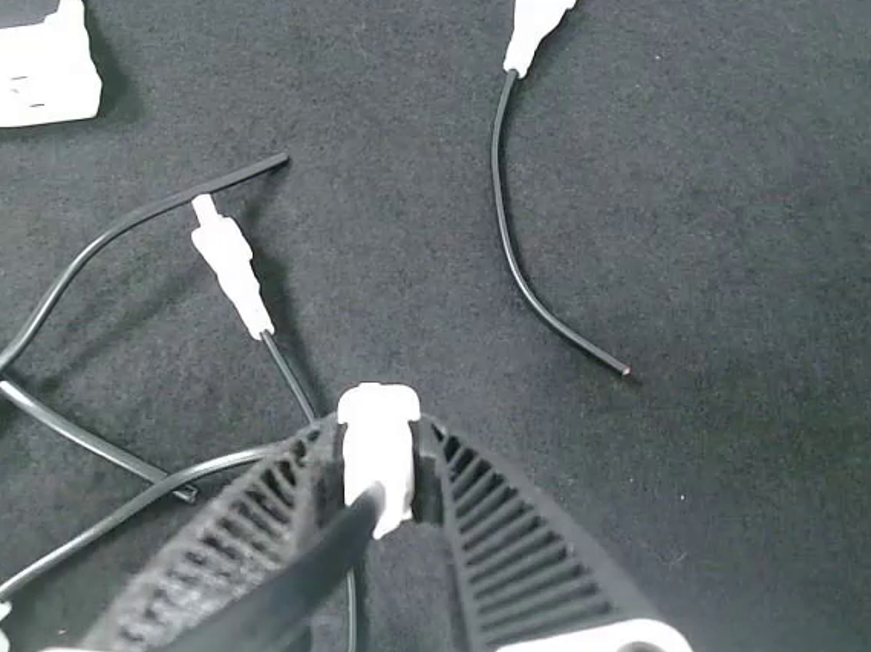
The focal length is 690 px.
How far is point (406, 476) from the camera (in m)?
0.125
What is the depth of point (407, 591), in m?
0.202
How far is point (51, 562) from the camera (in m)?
0.216
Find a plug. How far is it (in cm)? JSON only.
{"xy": [377, 407], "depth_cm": 13.0}
